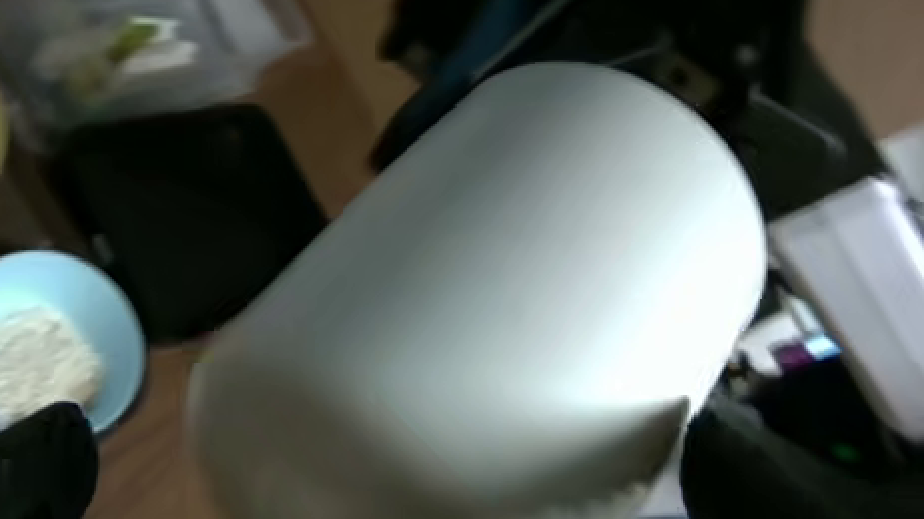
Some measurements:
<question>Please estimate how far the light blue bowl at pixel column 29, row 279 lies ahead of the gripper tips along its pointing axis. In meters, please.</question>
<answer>0.285 meters</answer>
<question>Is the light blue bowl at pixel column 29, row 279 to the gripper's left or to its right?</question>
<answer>left</answer>
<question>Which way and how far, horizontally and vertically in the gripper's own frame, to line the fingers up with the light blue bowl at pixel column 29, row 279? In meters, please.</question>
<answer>0.226 meters left / 0.151 meters down</answer>
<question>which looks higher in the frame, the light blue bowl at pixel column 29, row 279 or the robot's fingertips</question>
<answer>the light blue bowl at pixel column 29, row 279</answer>
